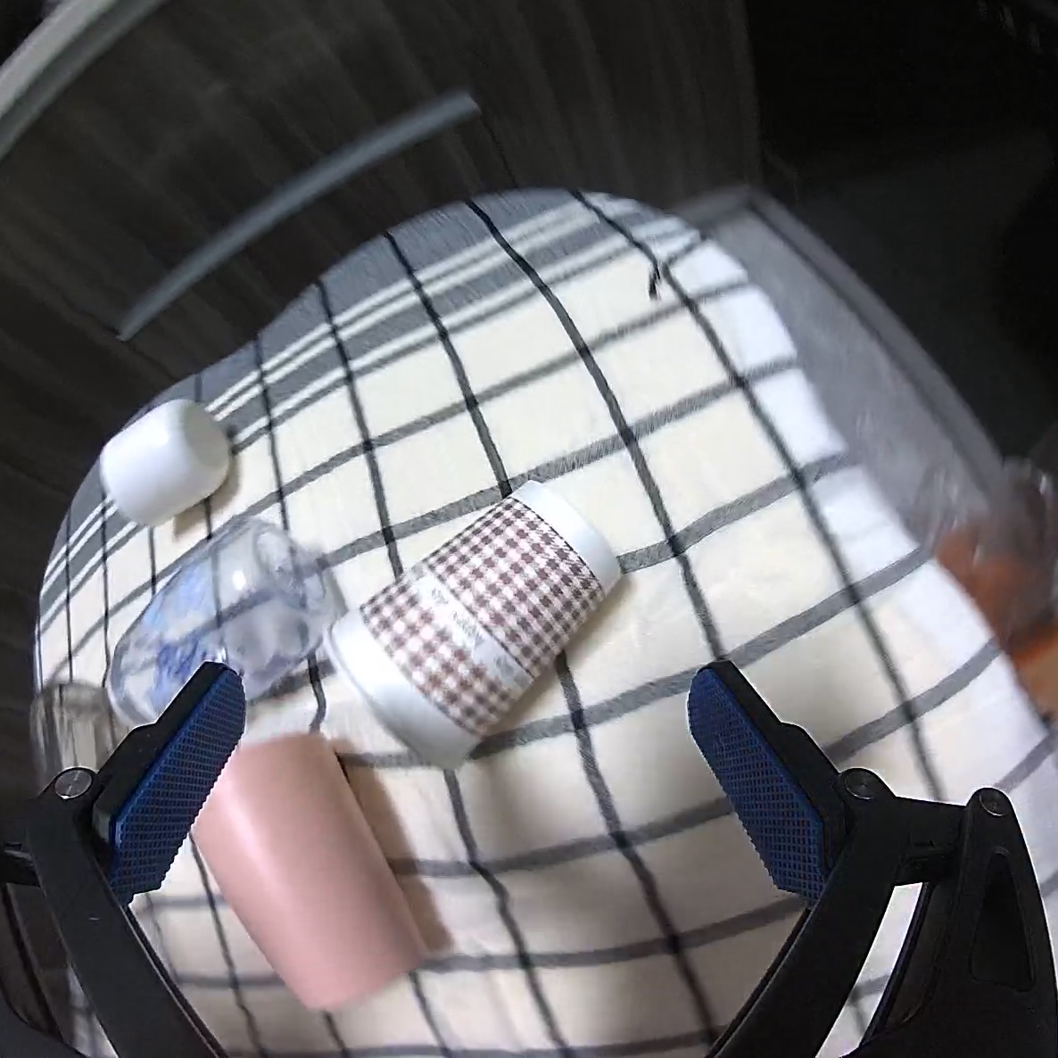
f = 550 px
Sweeping a vertical line from the image's left edge toward its right, would it reach the white cup at 167,459 before the patterned paper cup at 444,648?
A) yes
B) no
A)
If the camera's near clipping plane were pushed steadily outward, which of the patterned paper cup at 444,648 or the white cup at 167,459 would get clipped first?
A) the patterned paper cup
B) the white cup
A)
